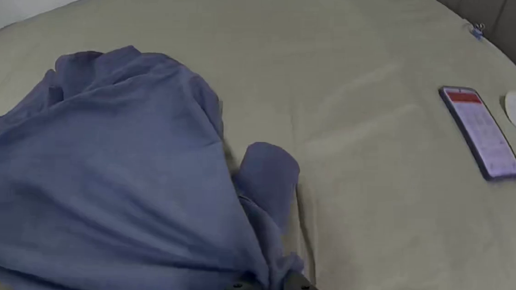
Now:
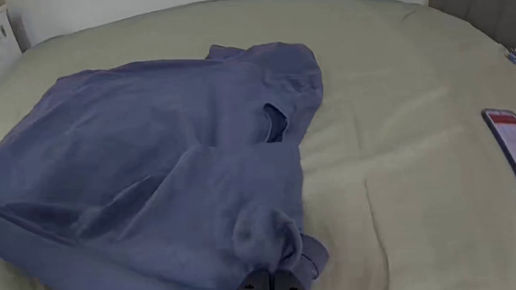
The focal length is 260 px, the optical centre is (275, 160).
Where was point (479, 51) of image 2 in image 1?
[441, 25]
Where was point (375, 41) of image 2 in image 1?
[328, 15]
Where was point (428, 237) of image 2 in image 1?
[370, 228]
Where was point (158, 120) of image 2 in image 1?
[86, 111]
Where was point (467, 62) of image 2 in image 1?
[426, 36]
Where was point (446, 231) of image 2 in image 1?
[392, 222]
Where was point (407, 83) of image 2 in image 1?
[357, 58]
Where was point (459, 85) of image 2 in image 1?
[416, 60]
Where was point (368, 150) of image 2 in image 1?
[307, 132]
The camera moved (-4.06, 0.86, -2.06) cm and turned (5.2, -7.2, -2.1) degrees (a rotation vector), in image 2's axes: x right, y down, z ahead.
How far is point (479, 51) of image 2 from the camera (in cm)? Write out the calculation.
Same point in image 1: (441, 25)
Lens distortion: too large to triangulate
Estimated depth ≈ 47.1 cm
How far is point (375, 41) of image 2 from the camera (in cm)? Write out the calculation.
Same point in image 1: (328, 15)
Lens distortion: too large to triangulate
Estimated depth ≈ 51.4 cm
